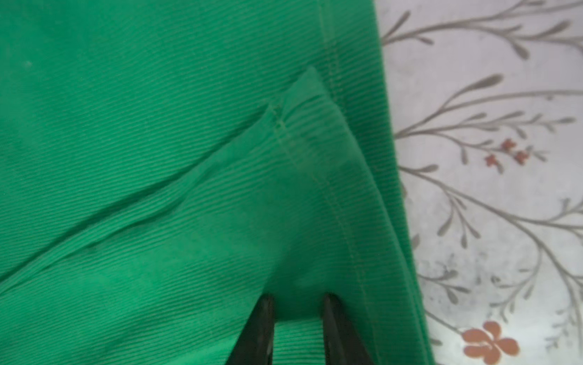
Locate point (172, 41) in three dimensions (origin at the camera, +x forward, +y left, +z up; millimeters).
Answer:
(83, 42, 47)

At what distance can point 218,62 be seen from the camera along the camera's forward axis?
82mm

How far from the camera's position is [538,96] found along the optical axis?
7.0 centimetres

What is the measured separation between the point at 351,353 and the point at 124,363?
11.1cm

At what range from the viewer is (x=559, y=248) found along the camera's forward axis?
78mm

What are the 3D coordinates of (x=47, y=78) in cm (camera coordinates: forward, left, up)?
(9.3, 9.4, 3.8)

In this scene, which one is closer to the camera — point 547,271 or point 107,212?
point 547,271

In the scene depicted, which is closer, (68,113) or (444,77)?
(444,77)

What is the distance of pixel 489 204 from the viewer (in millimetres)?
79

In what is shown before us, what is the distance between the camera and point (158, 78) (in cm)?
8.6

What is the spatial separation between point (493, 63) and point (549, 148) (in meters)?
0.032

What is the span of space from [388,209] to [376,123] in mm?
29

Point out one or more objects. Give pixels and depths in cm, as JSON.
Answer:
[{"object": "green cloth", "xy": [111, 116], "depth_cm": 9.2}]

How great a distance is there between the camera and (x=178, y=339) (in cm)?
10.8

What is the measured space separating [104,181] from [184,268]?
4.7cm

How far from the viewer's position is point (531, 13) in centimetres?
6.6

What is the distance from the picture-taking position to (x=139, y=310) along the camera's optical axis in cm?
10.9
